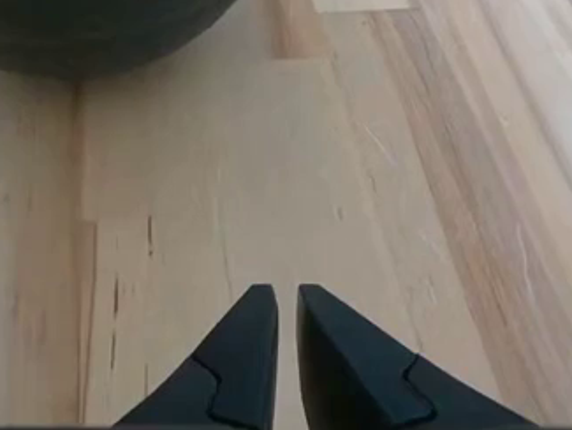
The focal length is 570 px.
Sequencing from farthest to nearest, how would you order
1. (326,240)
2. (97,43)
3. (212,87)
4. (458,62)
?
(458,62), (212,87), (326,240), (97,43)

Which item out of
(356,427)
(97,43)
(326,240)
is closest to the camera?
(356,427)

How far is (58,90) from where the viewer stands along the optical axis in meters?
0.202

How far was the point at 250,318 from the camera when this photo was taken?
8.8 cm

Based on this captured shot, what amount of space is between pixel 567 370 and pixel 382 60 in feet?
0.416

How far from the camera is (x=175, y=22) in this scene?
0.162m

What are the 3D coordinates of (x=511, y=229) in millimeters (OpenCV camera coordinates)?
(72, 5, 190)

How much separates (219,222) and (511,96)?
125mm

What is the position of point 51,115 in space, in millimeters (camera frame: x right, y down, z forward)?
(-83, -35, 195)

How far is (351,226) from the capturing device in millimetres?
184

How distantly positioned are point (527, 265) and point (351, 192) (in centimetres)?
5.9

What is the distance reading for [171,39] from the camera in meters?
0.171

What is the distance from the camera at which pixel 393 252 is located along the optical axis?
18.1cm

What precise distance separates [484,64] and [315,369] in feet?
0.581

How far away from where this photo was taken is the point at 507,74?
230 millimetres

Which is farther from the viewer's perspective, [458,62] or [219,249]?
[458,62]

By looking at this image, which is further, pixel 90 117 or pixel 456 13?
pixel 456 13

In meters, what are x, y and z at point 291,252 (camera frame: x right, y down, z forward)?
(0.001, 0.012, 0.177)

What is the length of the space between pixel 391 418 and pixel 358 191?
0.131 metres

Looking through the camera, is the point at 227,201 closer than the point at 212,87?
Yes

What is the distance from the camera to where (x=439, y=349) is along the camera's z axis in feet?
0.544

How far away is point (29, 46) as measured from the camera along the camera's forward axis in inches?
6.22

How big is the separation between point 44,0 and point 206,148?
72 millimetres
